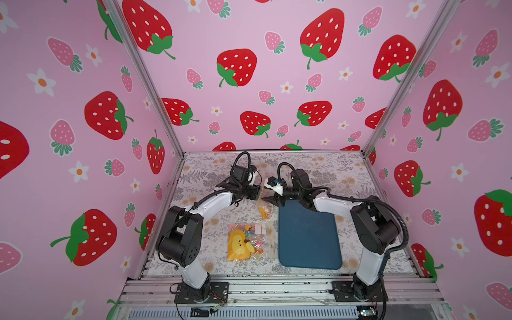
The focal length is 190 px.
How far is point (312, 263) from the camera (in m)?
0.817
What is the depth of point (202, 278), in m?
0.638
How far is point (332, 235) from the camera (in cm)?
89.8
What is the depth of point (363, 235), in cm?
52.0
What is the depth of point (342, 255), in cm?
83.9
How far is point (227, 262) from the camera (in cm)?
83.1
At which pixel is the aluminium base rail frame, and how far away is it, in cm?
(320, 293), 76.5 cm
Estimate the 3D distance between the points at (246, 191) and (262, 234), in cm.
24.2
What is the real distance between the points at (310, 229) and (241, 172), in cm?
44.1
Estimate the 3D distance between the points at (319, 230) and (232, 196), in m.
0.481
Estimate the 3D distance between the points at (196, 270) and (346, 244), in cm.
64.4
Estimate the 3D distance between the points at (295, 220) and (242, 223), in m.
0.255
